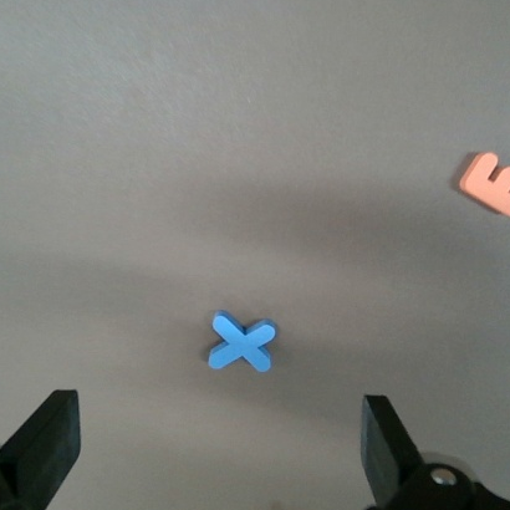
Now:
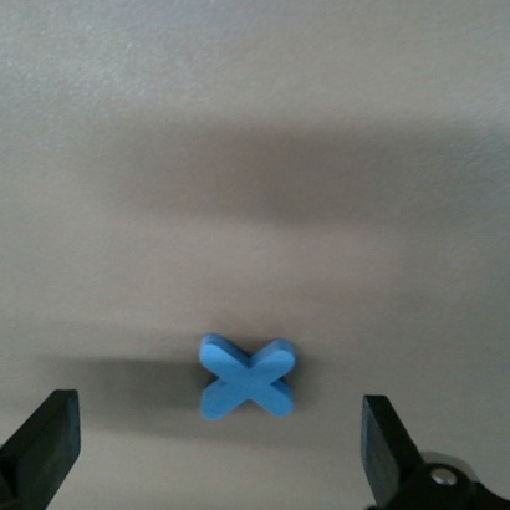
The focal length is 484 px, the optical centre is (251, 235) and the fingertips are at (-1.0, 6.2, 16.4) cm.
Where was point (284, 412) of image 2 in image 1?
[264, 368]
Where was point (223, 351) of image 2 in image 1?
[229, 322]
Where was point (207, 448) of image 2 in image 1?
[208, 390]
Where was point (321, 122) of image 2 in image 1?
[310, 181]
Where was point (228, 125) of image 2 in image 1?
[250, 176]
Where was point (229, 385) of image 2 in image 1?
[230, 346]
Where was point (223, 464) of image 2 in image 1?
[218, 403]
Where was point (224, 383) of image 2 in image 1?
[227, 344]
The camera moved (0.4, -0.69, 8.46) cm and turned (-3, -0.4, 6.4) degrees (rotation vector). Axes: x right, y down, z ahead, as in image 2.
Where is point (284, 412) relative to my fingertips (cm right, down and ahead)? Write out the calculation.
Match in image 1: (264, 368)
Lens distortion: small
With the camera's turn undone = (264, 368) rotated by (3, 0.4, -6.4) degrees = (280, 339)
Disparity in y = 339 - 412 = -73 px
Pixels from centre = 339 - 235 = 104 px
Depth = (focal length × move down - pixels from centre × move ahead) / disparity = (484 × (-0.69) - 104 × 8.46) / (-73) = (-333.96 - 879.84) / (-73) = -1213.8 / (-73) = 16.6 cm
Right of the camera = (x - centre x) × depth / focal length = (284 - 251) × 16.6 / 484 = 1.1 cm
Down from the camera = (y - centre y) × depth / focal length = (412 - 235) × 16.6 / 484 = 6.1 cm
Offset = (right, down, depth) - fingertips = (1.1, 6.1, 16.6) - (-1.0, 6.2, 16.4) = (2.1, -0.1, 0.2) cm
Would the fingertips close on that exact spot? maybe
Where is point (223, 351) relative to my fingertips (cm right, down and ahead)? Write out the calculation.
Match in image 1: (229, 322)
Lens distortion: small
With the camera's turn undone = (229, 322) rotated by (3, 0.4, -6.4) degrees = (241, 298)
Disparity in y = 298 - 351 = -53 px
Pixels from centre = 298 - 235 = 63 px
Depth = (focal length × move down - pixels from centre × move ahead) / disparity = (484 × (-0.69) - 63 × 8.46) / (-53) = (-333.96 - 532.98) / (-53) = -866.94 / (-53) = 16.4 cm
Right of the camera = (x - centre x) × depth / focal length = (223 - 251) × 16.4 / 484 = -0.9 cm
Down from the camera = (y - centre y) × depth / focal length = (351 - 235) × 16.4 / 484 = 3.9 cm
Offset = (right, down, depth) - fingertips = (-0.9, 3.9, 16.4) - (-1.0, 6.2, 16.4) = (0.1, -2.3, 0.0) cm
Would the fingertips close on that exact spot? no
